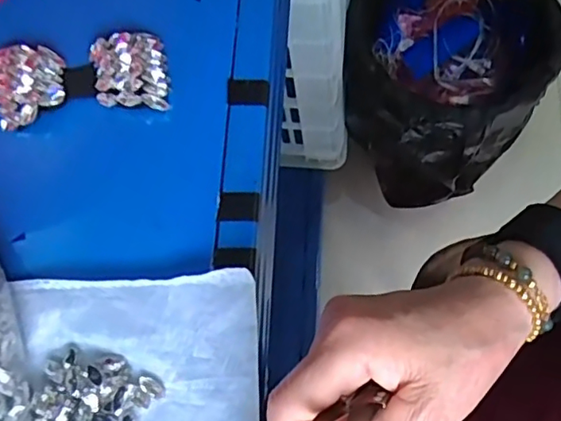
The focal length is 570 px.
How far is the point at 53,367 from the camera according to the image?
0.297 m

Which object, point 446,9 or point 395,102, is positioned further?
point 446,9

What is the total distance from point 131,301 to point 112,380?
0.129 feet

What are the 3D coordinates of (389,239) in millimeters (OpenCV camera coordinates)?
(196, 51, 990)

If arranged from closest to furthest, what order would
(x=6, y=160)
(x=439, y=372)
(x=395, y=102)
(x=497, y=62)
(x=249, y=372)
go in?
(x=439, y=372) → (x=249, y=372) → (x=6, y=160) → (x=395, y=102) → (x=497, y=62)

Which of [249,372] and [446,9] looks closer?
[249,372]

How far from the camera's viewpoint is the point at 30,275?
31.6 centimetres

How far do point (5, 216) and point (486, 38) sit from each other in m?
0.744

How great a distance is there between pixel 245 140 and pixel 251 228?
54 mm

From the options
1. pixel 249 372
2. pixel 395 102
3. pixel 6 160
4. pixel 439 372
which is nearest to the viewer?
pixel 439 372

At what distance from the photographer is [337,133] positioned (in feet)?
2.686

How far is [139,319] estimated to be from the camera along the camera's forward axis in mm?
299

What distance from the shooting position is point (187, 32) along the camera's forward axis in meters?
0.366

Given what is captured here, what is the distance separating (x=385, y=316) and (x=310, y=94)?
54.5cm

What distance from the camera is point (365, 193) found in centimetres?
96.1

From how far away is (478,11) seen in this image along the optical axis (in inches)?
33.54

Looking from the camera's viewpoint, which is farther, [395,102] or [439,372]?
[395,102]

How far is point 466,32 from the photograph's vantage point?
862 millimetres

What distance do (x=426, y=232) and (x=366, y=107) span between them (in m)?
0.297

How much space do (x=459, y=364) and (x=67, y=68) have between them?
27.1 cm

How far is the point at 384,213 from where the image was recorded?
97.1 centimetres

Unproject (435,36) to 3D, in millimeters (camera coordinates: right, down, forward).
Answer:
(239, -262, 871)

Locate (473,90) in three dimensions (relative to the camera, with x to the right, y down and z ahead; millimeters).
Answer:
(292, -180, 841)
